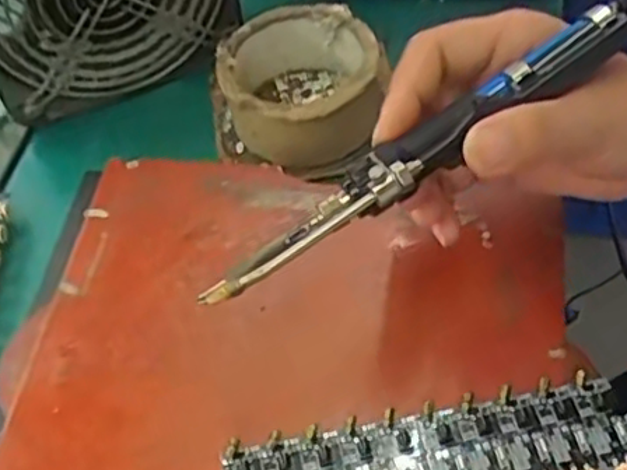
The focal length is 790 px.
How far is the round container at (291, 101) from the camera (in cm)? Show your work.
Opposite edges: (213, 91), (387, 91)
Physical size ≈ 9.9 cm
Size in the image = 387 - 213 = 174 px
Distance from the camera = focal length × physical size / size in the image = 790 × 9.9 / 174 = 44.9 cm
